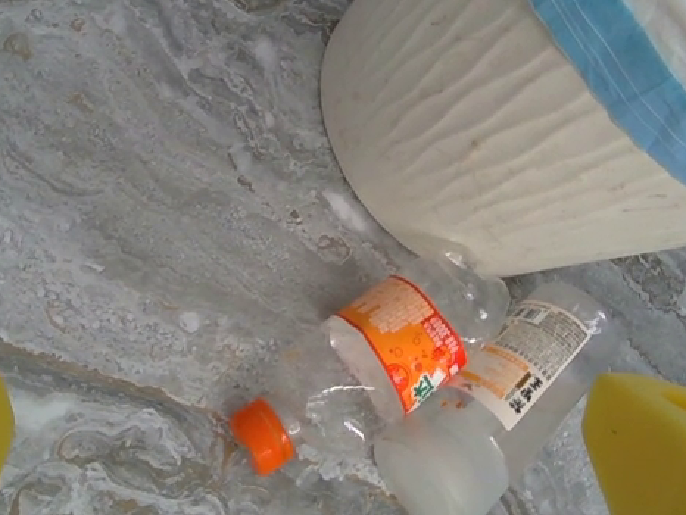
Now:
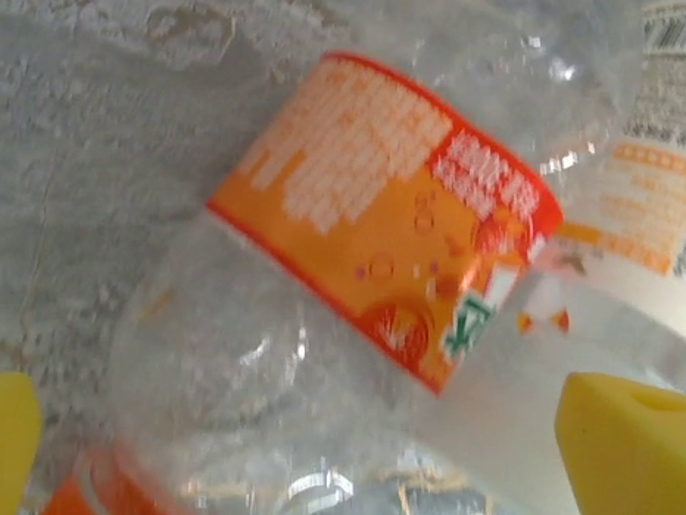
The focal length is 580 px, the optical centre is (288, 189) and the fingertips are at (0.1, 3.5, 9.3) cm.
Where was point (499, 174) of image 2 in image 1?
[446, 334]
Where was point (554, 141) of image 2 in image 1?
[467, 332]
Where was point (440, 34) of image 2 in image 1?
[436, 282]
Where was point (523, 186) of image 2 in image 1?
[453, 341]
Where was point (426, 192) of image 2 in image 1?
[419, 331]
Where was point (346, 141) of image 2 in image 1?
[396, 306]
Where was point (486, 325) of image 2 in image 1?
[429, 391]
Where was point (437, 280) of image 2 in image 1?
[416, 363]
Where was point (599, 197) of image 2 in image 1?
[483, 366]
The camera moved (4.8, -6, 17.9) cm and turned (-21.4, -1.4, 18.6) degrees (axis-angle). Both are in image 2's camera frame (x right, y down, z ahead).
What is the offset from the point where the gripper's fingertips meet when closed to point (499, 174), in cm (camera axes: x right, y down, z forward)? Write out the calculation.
Same point in image 1: (446, 334)
Lens distortion: small
With the camera's turn undone = (446, 334) rotated by (21.4, 1.4, -18.6) degrees = (463, 58)
Disparity in y = 58 - 174 = -116 px
Pixels from centre = 58 - 189 = -131 px
Depth = (focal length · move down - pixels from centre · move ahead) / disparity = (580 · (-6) - (-131) · 17.9) / (-116) = (-3480 - (-2344.9)) / (-116) = -1135.1 / (-116) = 9.8 cm
Right of the camera = (x - centre x) · depth / focal length = (499 - 288) · 9.8 / 580 = 3.6 cm
Down from the camera = (y - centre y) · depth / focal length = (174 - 189) · 9.8 / 580 = -0.3 cm
Offset = (right, down, depth) - fingertips = (3.6, -0.3, 9.8) - (0.1, 3.5, 9.3) = (3.5, -3.8, 0.5) cm
Would the fingertips close on that exact spot? no
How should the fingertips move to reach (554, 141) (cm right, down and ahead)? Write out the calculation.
Same point in image 1: (467, 332)
Lens distortion: small
With the camera's turn undone = (467, 332) rotated by (21.4, 1.4, -18.6) degrees = (483, 49)
Disparity in y = 49 - 141 = -92 px
Pixels from centre = 49 - 189 = -140 px
Depth = (focal length · move down - pixels from centre · move ahead) / disparity = (580 · (-6) - (-140) · 17.9) / (-92) = (-3480 - (-2506)) / (-92) = -974 / (-92) = 10.6 cm
Right of the camera = (x - centre x) · depth / focal length = (554 - 288) · 10.6 / 580 = 4.9 cm
Down from the camera = (y - centre y) · depth / focal length = (141 - 189) · 10.6 / 580 = -0.9 cm
Offset = (right, down, depth) - fingertips = (4.9, -0.9, 10.6) - (0.1, 3.5, 9.3) = (4.8, -4.4, 1.3) cm
Would the fingertips close on that exact spot? no
